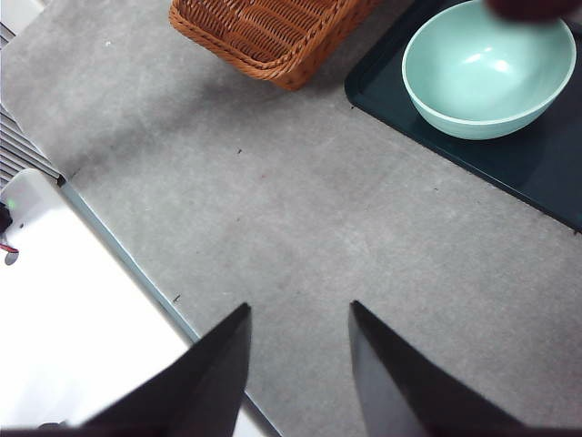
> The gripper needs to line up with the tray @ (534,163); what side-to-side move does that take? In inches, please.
Right by 7.3 in
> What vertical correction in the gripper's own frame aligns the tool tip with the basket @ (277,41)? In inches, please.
Up by 3.5 in
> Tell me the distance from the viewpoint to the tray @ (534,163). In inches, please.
~12.8 in
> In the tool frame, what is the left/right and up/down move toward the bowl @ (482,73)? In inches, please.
Right by 6.4 in / up by 2.3 in
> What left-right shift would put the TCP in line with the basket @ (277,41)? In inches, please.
Left by 0.9 in
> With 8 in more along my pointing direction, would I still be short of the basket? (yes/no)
Yes
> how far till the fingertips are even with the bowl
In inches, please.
~11.1 in
